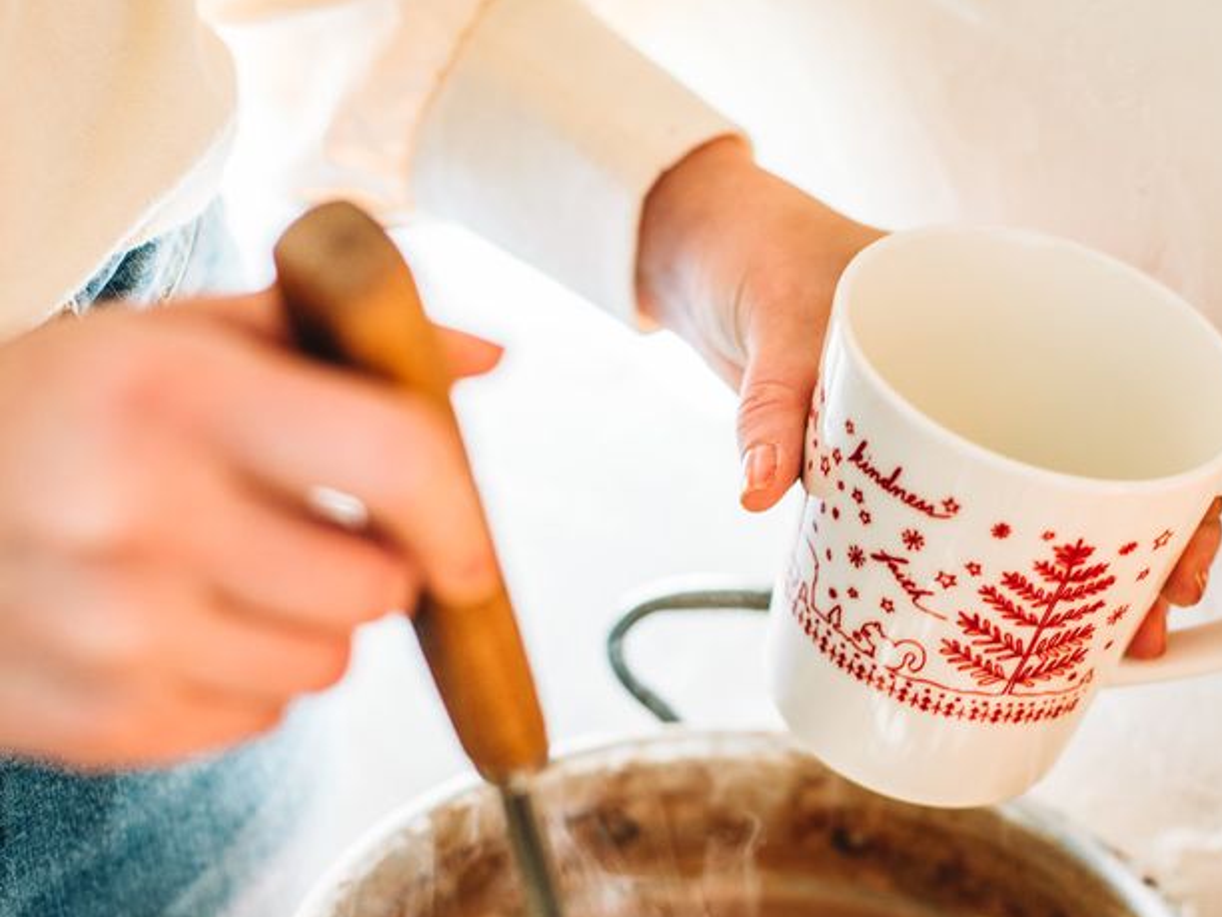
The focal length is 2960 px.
Which is nearer to us in this shot, the white mug or the surface at 598,182?
white mug
Which is nearer to us in this shot, the surface at 1045,260 or the ladle?
ladle
Which is nearer to us in this shot, the surface at 865,690 or the surface at 218,832?
surface at 865,690
Measure how far the ladle at 508,754 and the surface at 598,182 are from each other. Answer in centimeters. Roughly is fine.
25
